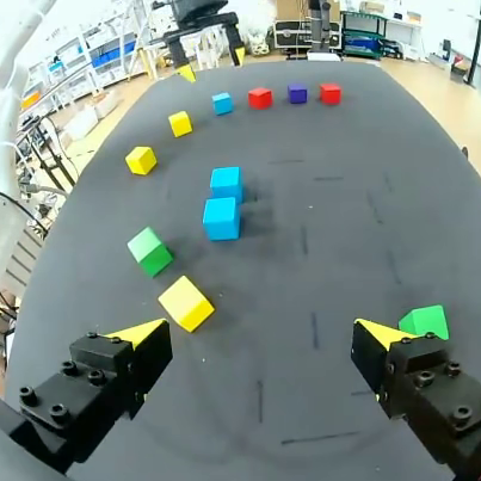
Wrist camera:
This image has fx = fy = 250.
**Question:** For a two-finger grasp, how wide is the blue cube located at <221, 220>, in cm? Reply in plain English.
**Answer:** Somewhere near 3.4 cm.

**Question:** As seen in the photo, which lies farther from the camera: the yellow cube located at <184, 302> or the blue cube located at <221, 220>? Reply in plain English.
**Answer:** I'd go with the blue cube.

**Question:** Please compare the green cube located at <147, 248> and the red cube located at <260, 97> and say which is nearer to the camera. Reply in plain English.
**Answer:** The nearer one is the green cube.

